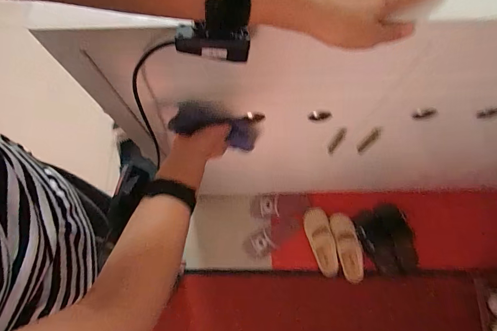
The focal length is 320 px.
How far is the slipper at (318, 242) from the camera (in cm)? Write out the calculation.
Opposite edges: (311, 208), (331, 277)
Physical size across the line of sight ~ 24.3 cm
Apparent size = sqrt((331 - 311)**2 + (277 - 208)**2) = 72 px
Distance from the camera = focal length * physical size / apparent size = 320 * 24.3 / 72 = 108.0 cm
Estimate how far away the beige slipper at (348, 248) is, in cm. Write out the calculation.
Opposite edges: (339, 213), (357, 283)
Physical size across the line of sight ~ 24.1 cm
Apparent size = sqrt((357 - 339)**2 + (283 - 213)**2) = 72 px
Distance from the camera = focal length * physical size / apparent size = 320 * 24.1 / 72 = 107.1 cm
